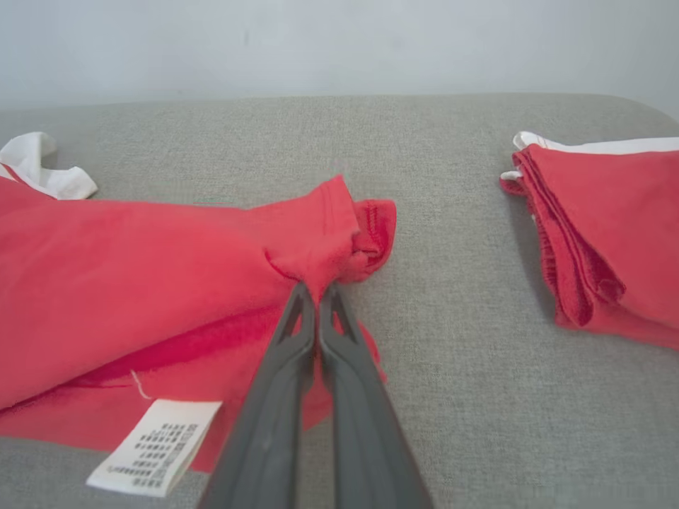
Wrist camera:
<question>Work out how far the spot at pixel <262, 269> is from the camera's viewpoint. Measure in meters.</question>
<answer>0.161 meters.</answer>
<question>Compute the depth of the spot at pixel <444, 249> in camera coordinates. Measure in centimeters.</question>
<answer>23.5 centimeters.</answer>
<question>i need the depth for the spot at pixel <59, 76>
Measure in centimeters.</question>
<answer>48.8 centimeters.</answer>
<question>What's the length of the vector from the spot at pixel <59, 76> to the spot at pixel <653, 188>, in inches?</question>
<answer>27.4 inches.</answer>
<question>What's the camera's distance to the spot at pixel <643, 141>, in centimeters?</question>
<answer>25.3 centimeters.</answer>
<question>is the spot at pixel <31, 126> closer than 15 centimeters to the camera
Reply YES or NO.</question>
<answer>NO.</answer>
